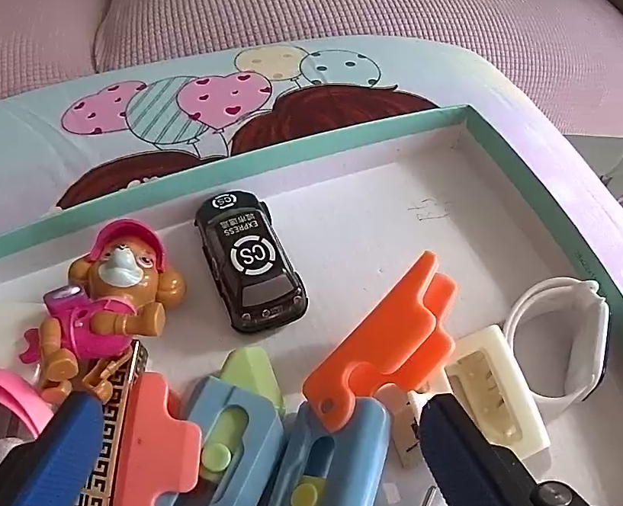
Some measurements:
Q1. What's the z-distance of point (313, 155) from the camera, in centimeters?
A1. 23.0 centimeters

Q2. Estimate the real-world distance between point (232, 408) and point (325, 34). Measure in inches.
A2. 14.1 inches

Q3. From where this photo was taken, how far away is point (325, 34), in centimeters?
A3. 40.3 centimeters

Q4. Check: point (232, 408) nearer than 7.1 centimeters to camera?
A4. no

